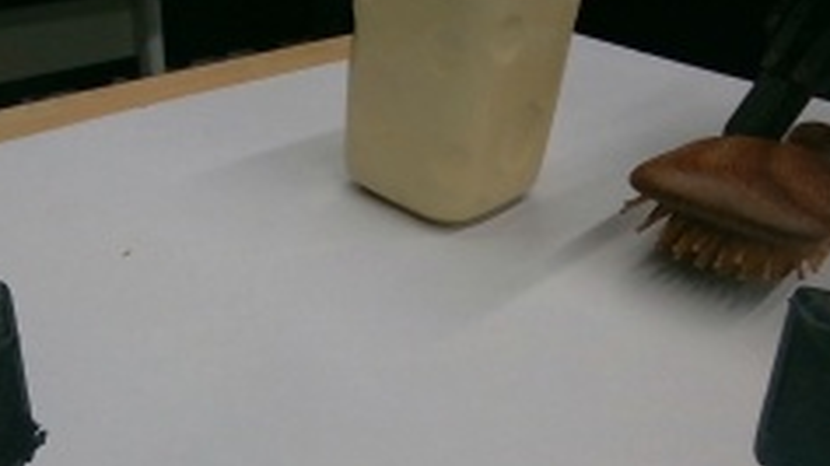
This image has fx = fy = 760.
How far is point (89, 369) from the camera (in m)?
0.268
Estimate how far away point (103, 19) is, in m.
1.727
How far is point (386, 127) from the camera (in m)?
0.352
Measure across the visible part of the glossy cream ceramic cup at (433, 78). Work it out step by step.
Physical span ≈ 9.7 cm
Edges: (353, 63), (556, 101)
Apparent span = √((556 − 353)² + (101 − 63)²) = 207 px
